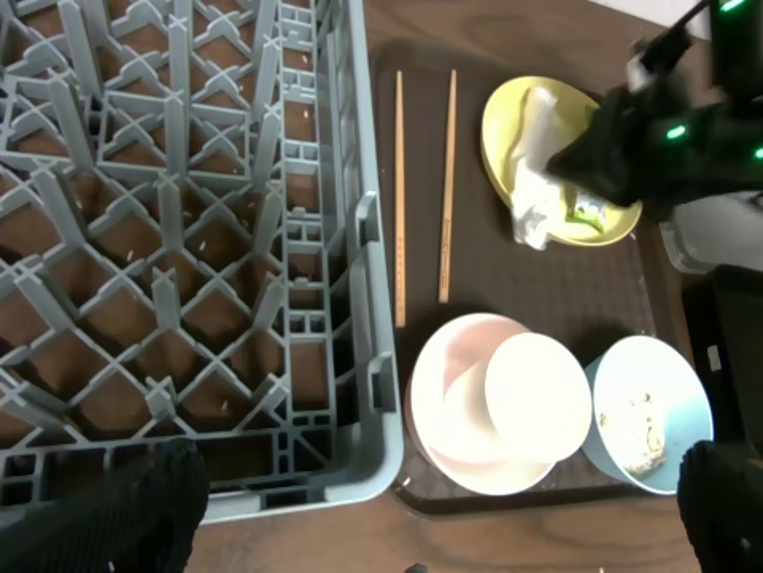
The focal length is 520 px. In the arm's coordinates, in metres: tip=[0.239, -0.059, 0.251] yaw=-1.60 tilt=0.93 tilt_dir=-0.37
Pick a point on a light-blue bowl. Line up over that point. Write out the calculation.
Light-blue bowl: at (642, 360)
Spot straight below the gripper: (282, 491)
Error right in the picture ≈ 0.294 m
Error up in the picture ≈ 0.110 m
Picture right, in the arm's axes = (cos(yaw), sin(yaw)) = (cos(-1.60), sin(-1.60)) = (-0.029, -1.000)
Picture up, in the arm's axes = (-sin(yaw), cos(yaw)) = (1.000, -0.029)
Move = error right * picture right + error up * picture up = 0.294 * (-0.029, -1.000) + 0.110 * (1.000, -0.029) = (0.101, -0.297) m
Target = tip + move = (0.239, -0.059) + (0.101, -0.297) = (0.340, -0.356) m
Length of the move = sqrt(0.101^2 + (-0.297)^2) = 0.314 m
Lined up before moving (within 0.02 m)? 0.314 >= 0.02, so no
